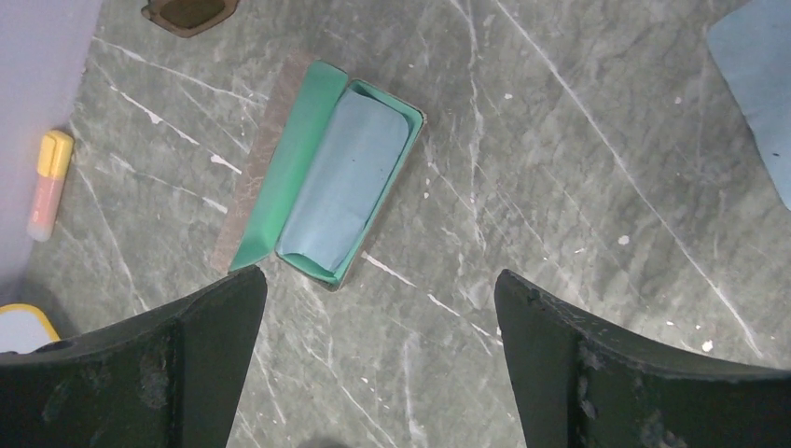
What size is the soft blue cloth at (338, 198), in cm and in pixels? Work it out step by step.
Real span ≈ 14.0 cm
Endpoints: (312, 261), (380, 102)
Span in pixels = √((380 − 312)² + (261 − 102)²) = 173 px
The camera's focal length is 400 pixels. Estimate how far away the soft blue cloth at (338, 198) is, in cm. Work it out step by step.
Depth = focal length × real span / span in pixels = 400 × 14.0 / 173 = 32.4 cm
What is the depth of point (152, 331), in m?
0.085
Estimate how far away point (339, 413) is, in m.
0.371
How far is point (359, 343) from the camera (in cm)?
35.3
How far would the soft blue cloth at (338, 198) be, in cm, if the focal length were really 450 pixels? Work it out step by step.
Depth = focal length × real span / span in pixels = 450 × 14.0 / 173 = 36.4 cm
